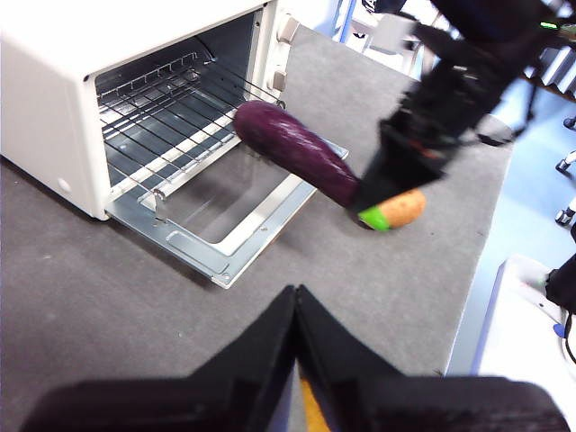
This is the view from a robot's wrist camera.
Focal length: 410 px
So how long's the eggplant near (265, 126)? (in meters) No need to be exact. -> 0.13 m
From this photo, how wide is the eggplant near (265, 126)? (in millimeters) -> 41 mm
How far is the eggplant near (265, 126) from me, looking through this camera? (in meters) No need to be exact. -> 0.37 m
